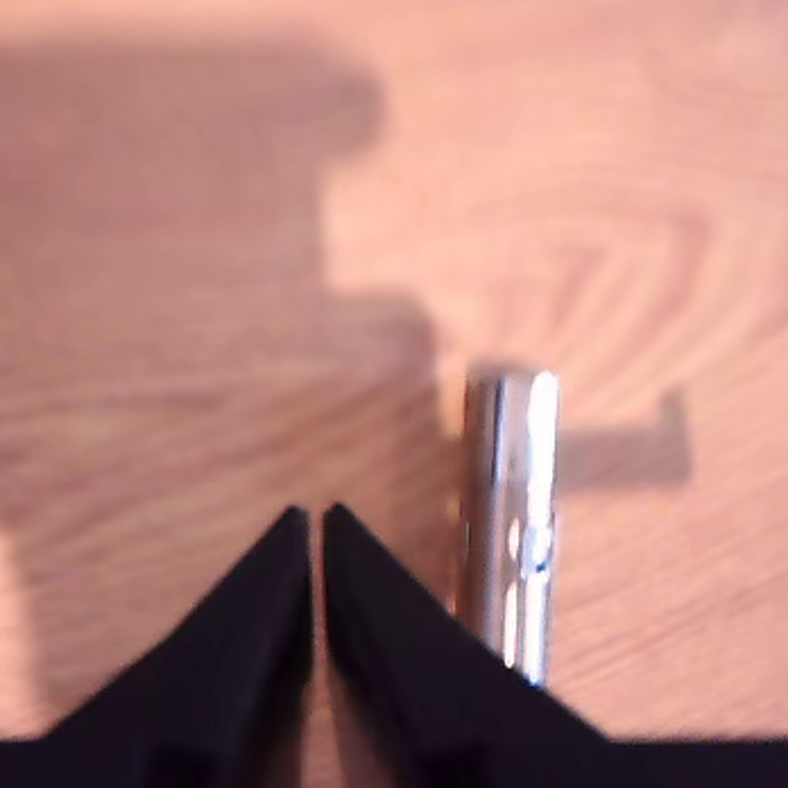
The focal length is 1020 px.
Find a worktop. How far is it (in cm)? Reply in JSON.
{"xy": [718, 75], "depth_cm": 23.4}
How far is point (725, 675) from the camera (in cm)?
21.4
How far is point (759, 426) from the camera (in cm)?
22.2
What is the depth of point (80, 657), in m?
0.209
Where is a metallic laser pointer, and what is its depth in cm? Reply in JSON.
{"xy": [512, 517], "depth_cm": 20.2}
